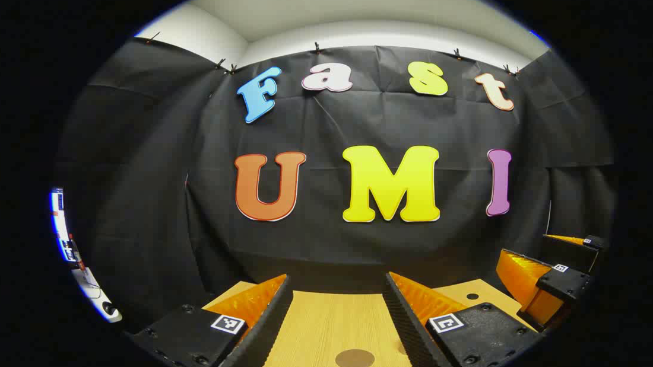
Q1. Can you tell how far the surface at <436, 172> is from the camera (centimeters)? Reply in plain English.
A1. The surface at <436, 172> has a depth from the camera of 60.5 cm.

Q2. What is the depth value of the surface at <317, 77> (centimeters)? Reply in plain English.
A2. The surface at <317, 77> lies at roughly 73.8 cm from the camera.

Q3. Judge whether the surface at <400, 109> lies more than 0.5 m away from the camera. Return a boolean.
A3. true

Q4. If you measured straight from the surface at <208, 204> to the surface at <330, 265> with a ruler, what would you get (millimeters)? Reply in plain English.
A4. A string stretched from the surface at <208, 204> to the surface at <330, 265> would measure 555 mm.

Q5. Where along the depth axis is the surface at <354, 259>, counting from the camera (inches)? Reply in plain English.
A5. In camera coordinates, the surface at <354, 259> has a depth of 24.0 in.

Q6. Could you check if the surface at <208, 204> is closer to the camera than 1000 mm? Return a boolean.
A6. true

